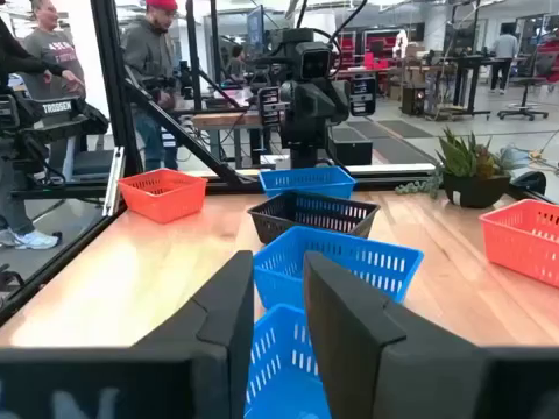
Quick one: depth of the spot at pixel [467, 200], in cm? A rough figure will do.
65 cm

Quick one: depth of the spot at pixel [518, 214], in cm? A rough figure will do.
53 cm

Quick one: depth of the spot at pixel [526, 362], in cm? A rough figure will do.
4 cm

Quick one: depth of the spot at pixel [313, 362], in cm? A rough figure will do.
31 cm

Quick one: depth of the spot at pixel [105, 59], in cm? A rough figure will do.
68 cm

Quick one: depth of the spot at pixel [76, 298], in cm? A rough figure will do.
43 cm

